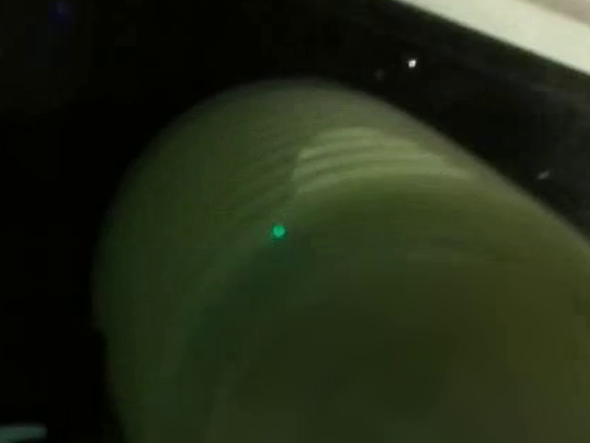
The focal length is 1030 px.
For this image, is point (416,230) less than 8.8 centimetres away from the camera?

no

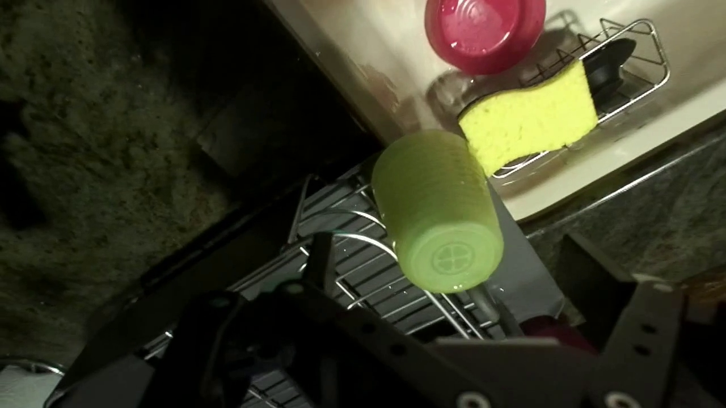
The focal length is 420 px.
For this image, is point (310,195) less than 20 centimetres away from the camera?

no

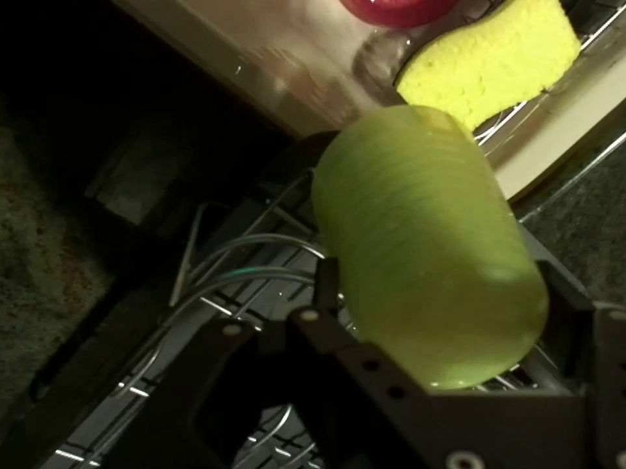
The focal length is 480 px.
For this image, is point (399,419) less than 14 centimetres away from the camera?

yes

